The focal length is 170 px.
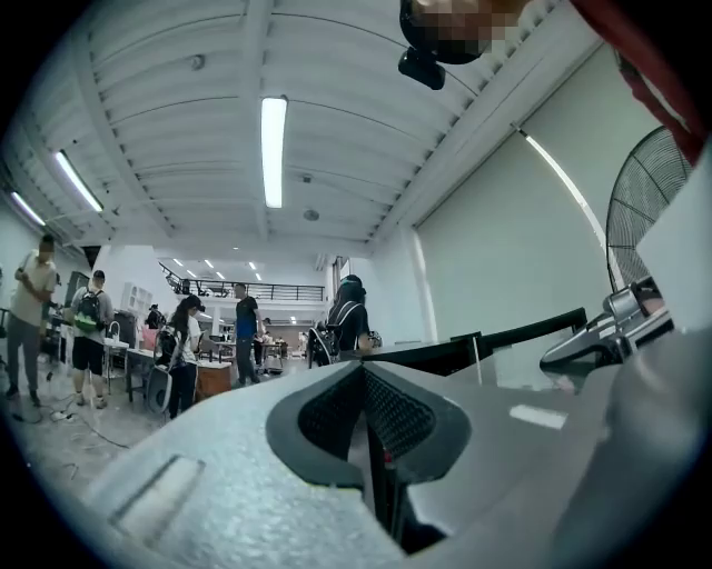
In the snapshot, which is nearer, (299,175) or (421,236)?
(299,175)

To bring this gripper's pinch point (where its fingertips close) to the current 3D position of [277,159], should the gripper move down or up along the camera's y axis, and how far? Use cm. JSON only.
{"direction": "up", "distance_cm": 112.8}

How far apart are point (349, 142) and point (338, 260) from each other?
311.4 centimetres

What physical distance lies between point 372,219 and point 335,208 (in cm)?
65.4

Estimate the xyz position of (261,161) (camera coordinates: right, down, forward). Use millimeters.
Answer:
(-866, -1081, 1180)

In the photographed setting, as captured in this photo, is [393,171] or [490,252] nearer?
[490,252]

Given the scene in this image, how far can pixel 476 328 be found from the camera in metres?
1.41

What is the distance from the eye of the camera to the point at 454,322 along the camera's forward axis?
1667 mm

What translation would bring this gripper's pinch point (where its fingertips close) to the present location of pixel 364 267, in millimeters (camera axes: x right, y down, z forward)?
(109, -377, 3476)

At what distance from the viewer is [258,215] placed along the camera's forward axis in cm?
210.8

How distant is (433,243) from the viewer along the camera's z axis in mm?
2023

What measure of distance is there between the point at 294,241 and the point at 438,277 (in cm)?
240.8

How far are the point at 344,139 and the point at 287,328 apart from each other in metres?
4.66

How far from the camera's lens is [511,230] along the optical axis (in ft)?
3.65

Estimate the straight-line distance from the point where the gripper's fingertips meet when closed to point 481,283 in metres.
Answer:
1.74

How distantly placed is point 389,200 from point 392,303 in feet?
5.06

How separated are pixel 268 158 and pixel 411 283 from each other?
206.3cm

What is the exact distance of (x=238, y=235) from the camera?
2506mm

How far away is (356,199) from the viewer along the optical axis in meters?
2.22

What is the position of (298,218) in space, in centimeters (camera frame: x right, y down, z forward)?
(-94.9, -101.0, 246.1)

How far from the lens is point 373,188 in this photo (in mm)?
2049

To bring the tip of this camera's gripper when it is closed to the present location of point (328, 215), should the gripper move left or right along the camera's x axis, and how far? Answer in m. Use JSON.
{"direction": "left", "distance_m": 0.477}

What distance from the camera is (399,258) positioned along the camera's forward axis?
238.4cm

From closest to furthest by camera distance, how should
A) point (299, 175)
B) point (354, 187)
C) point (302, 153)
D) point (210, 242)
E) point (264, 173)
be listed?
1. point (264, 173)
2. point (302, 153)
3. point (299, 175)
4. point (354, 187)
5. point (210, 242)

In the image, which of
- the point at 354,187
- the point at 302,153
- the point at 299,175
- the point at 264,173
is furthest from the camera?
the point at 354,187

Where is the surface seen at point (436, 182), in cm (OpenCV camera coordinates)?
(89.6, -115.1, 166.5)

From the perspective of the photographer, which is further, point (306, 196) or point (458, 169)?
point (306, 196)
